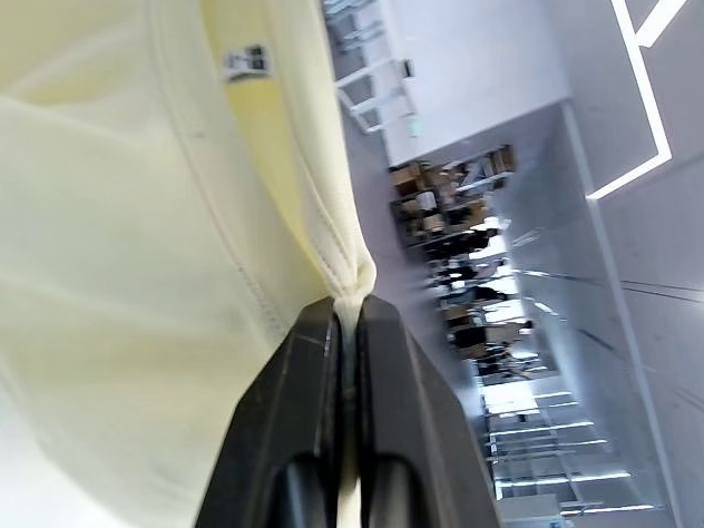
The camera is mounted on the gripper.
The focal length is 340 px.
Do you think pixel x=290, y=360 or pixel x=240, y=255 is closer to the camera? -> Pixel x=290, y=360, it seems.
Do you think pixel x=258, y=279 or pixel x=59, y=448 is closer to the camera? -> Pixel x=258, y=279, it seems.
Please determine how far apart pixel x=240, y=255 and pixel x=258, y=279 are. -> 0.9 cm
